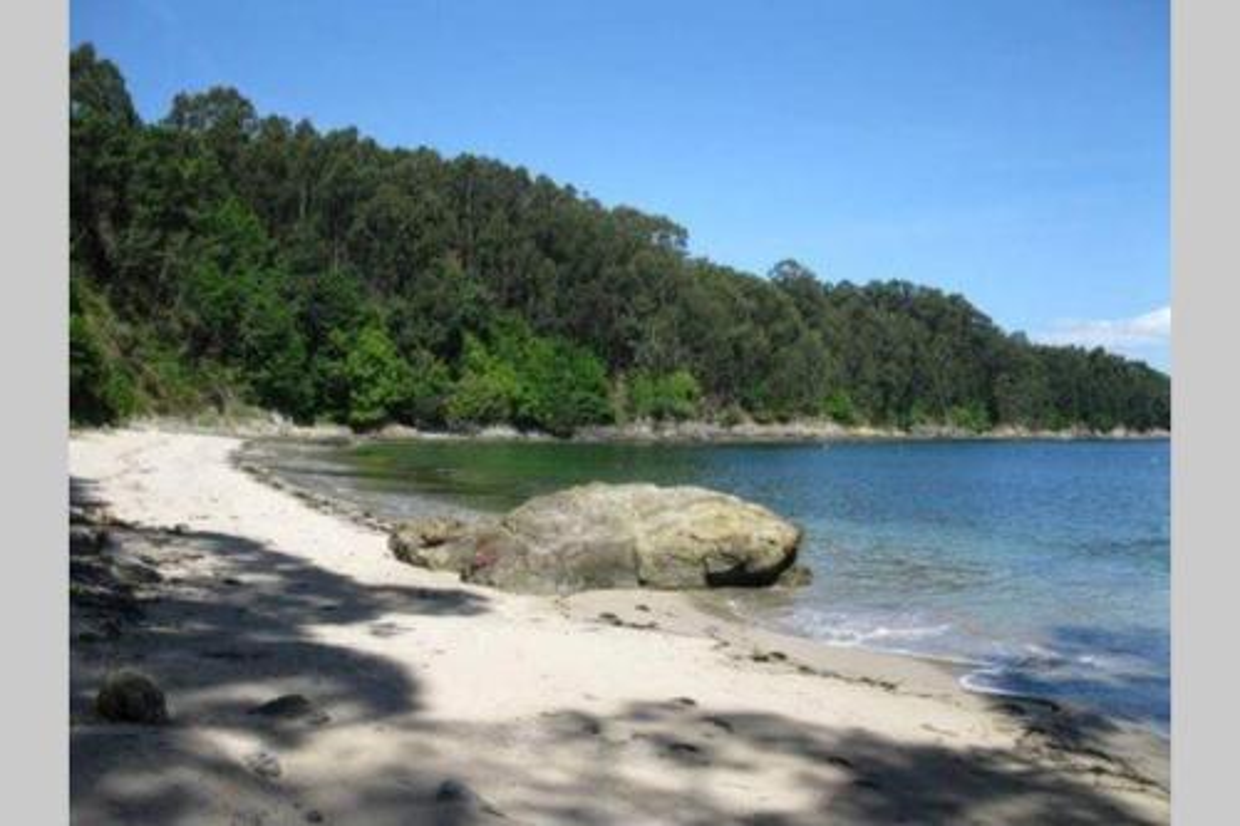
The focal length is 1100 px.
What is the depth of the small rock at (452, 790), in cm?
642.0
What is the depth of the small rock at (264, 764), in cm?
637.5
